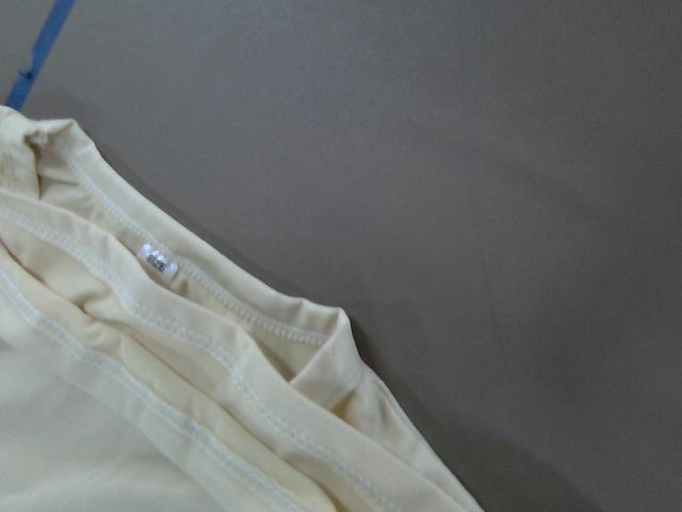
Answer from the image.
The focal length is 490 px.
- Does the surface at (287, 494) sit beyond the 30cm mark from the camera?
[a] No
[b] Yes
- a
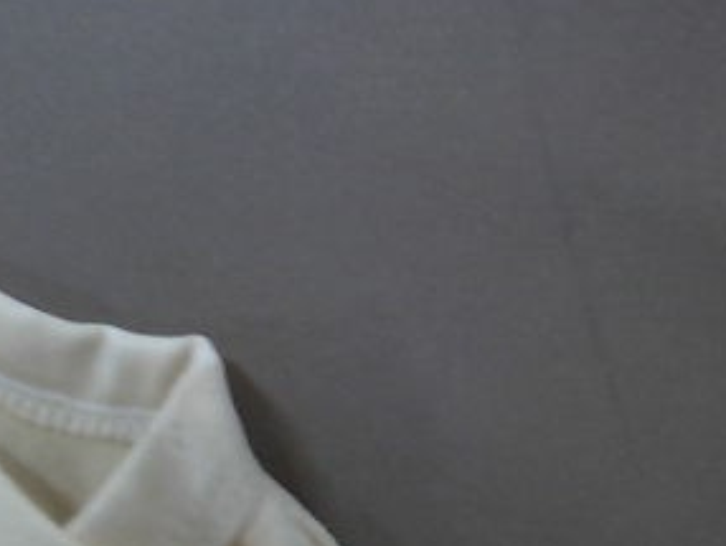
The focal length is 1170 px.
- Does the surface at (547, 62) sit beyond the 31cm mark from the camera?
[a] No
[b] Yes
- a
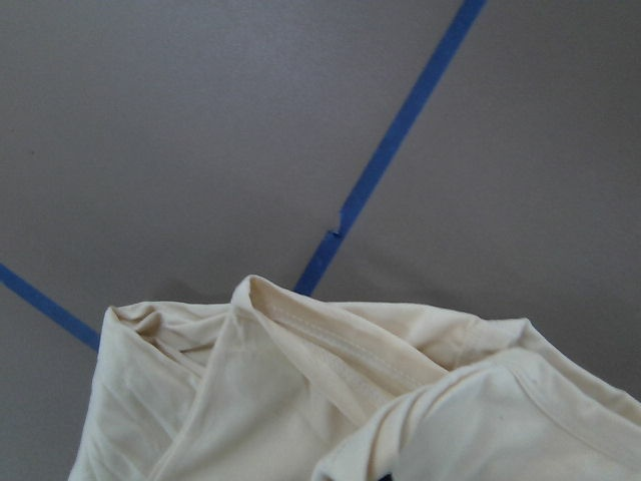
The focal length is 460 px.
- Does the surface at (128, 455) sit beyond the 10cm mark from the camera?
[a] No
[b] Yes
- b
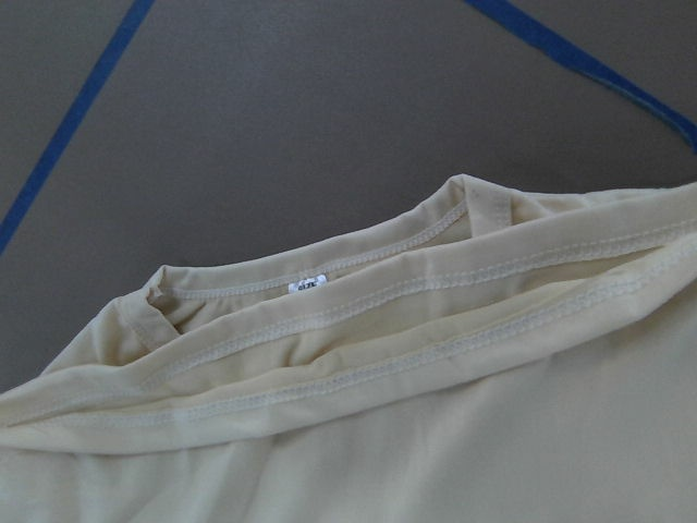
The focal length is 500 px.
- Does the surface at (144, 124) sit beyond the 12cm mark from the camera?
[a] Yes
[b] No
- a
